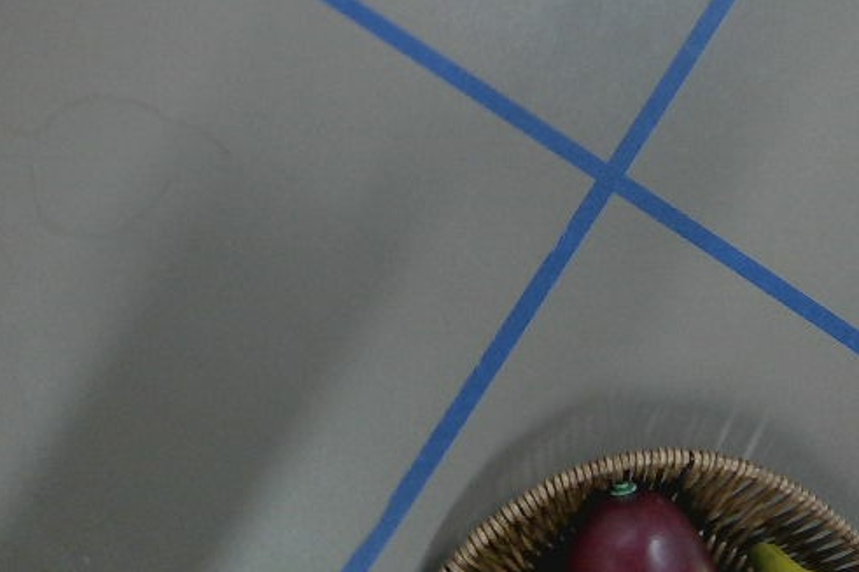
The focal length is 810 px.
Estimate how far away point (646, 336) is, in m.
0.382
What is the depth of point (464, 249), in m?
0.378
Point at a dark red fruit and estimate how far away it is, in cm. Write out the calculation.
Pixel: (639, 560)
Edges: (569, 548), (705, 548)
Size in pixels = 705 − 569 = 136 px
True size ≈ 5.4 cm
Depth = focal length × true size / size in pixels = 810 × 5.4 / 136 = 32.2 cm
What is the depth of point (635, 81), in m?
0.395
